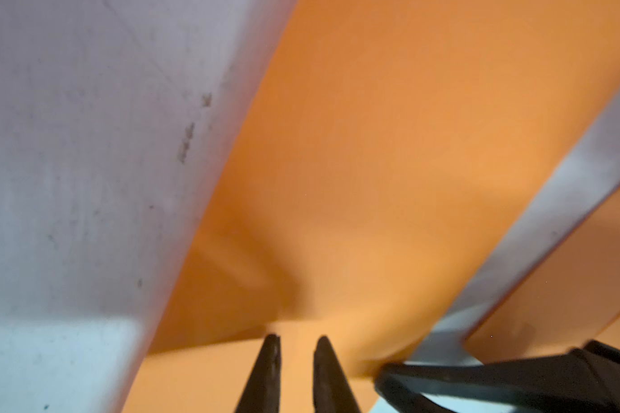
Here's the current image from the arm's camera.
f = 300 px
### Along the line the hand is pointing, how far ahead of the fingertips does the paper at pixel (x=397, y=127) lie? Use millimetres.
Around 19 millimetres

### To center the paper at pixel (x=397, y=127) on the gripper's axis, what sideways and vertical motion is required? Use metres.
0.03 metres to the right, 0.06 metres up

